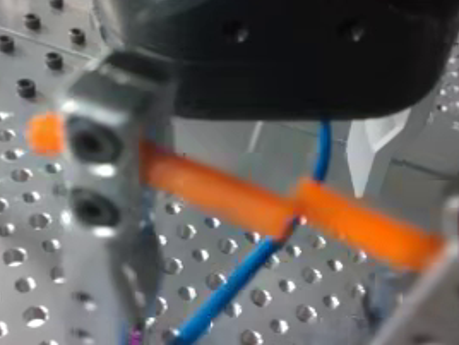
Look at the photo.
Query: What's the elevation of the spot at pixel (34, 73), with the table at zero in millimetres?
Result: 0
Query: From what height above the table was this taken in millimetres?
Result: 190
